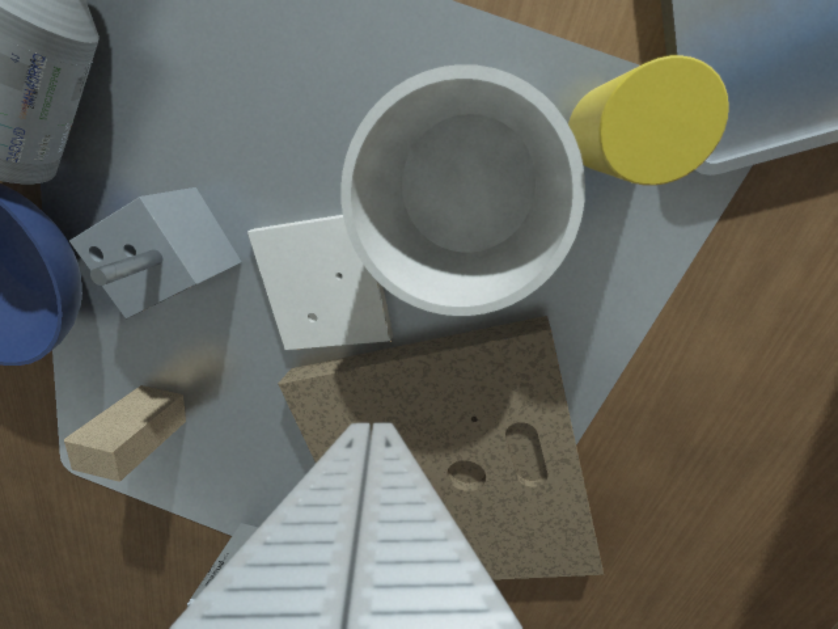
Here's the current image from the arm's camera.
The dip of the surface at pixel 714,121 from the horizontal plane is 0 degrees.
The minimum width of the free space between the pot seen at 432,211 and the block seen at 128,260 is 11.4 centimeters.
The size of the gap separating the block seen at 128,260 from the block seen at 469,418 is 8.7 centimeters.
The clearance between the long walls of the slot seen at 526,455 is 2.2 centimeters.
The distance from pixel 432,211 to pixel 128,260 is 17.3 centimeters.
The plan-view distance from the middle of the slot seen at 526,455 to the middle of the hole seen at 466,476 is 4.8 centimeters.
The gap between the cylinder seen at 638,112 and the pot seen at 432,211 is 0.6 centimeters.
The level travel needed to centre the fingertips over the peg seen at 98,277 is 17.3 centimeters.
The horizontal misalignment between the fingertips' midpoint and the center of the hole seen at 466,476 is 16.8 centimeters.
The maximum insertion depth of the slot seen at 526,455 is 0.6 centimeters.
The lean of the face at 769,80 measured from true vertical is 90 degrees.
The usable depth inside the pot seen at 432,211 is 6.8 centimeters.
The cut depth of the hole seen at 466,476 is 0.8 centimeters.
